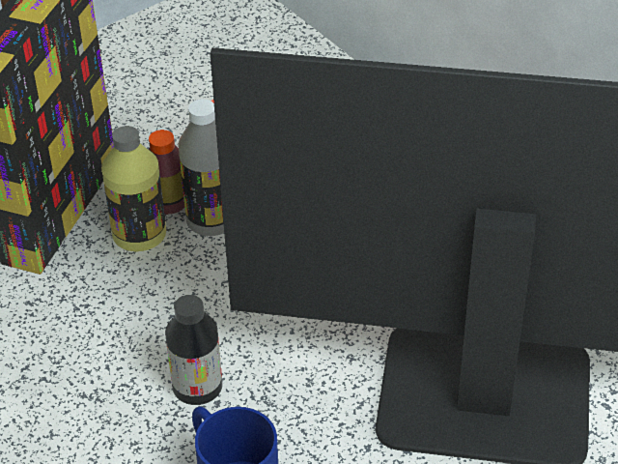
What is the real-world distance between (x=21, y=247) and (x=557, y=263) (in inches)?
24.89

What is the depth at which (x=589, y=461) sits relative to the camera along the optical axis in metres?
1.433

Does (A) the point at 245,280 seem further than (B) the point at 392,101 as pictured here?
Yes

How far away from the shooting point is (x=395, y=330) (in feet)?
5.088

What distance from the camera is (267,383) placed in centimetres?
151.2

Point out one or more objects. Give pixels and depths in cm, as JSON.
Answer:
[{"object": "mug", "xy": [234, 437], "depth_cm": 140.5}, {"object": "monitor", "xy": [432, 235], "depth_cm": 133.3}]

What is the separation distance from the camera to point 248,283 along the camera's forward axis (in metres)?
1.422

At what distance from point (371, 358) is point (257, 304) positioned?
0.166m

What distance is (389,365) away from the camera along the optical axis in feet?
4.968

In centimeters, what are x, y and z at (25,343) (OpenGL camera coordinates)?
(-31.6, -12.4, -155.8)

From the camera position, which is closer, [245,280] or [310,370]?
[245,280]

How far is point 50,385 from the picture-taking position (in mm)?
1515

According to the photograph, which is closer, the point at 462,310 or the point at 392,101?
the point at 392,101

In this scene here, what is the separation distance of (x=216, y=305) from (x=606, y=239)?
48.8cm

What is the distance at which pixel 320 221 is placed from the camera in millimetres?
1344

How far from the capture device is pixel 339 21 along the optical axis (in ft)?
6.591

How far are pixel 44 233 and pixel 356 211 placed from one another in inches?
17.97

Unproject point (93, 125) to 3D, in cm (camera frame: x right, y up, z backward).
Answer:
(-25.9, 12.8, -167.5)
